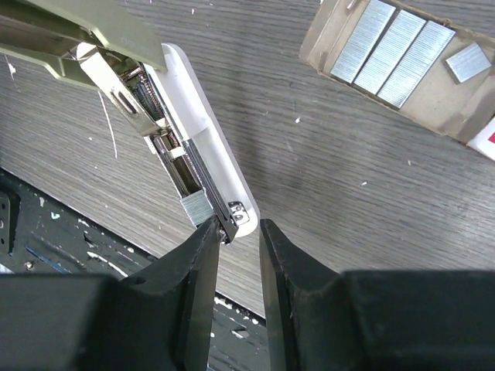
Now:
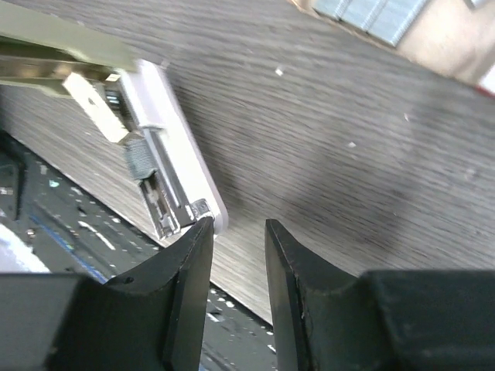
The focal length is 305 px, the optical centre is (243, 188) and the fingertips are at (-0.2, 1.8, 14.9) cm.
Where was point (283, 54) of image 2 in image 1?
[300, 105]
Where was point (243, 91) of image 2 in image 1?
[263, 135]
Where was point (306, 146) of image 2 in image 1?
[324, 184]
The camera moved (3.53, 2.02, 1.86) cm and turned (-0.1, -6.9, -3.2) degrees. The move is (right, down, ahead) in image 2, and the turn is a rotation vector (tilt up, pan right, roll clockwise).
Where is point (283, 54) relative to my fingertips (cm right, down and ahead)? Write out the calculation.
Same point in image 1: (300, 105)
Lens distortion: small
Without the rotation = (300, 105) rotated by (0.1, 6.9, 3.2) degrees = (344, 106)
Disparity in x = 344 - 283 = 61 px
Pixels from centre = 344 - 243 = 101 px
Depth = (focal length × move right - pixels from centre × move ahead) / disparity = (305 × 3.53 - 101 × 1.86) / 61 = (1076.65 - 187.86) / 61 = 888.79 / 61 = 14.6 cm
Right of the camera = (x - centre x) × depth / focal length = (283 - 243) × 14.6 / 305 = 1.9 cm
Down from the camera = (y - centre y) × depth / focal length = (54 - 188) × 14.6 / 305 = -6.4 cm
Offset = (right, down, depth) - fingertips = (1.9, -6.4, 14.6) - (-0.2, 1.8, 14.9) = (2.1, -8.2, -0.3) cm
Between the fingers? no
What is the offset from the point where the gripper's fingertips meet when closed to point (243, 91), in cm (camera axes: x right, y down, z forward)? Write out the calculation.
Same point in image 1: (263, 135)
Lens distortion: small
Without the rotation = (263, 135) rotated by (0.1, 6.9, 3.2) degrees = (303, 136)
Disparity in x = 303 - 243 = 60 px
Pixels from centre = 303 - 243 = 60 px
Depth = (focal length × move right - pixels from centre × move ahead) / disparity = (305 × 3.53 - 60 × 1.86) / 60 = (1076.65 - 111.6) / 60 = 965.05 / 60 = 16.1 cm
Right of the camera = (x - centre x) × depth / focal length = (243 - 243) × 16.1 / 305 = 0.0 cm
Down from the camera = (y - centre y) × depth / focal length = (91 - 188) × 16.1 / 305 = -5.1 cm
Offset = (right, down, depth) - fingertips = (0.0, -5.1, 16.1) - (-0.2, 1.8, 14.9) = (0.2, -6.9, 1.2) cm
Between the fingers? no
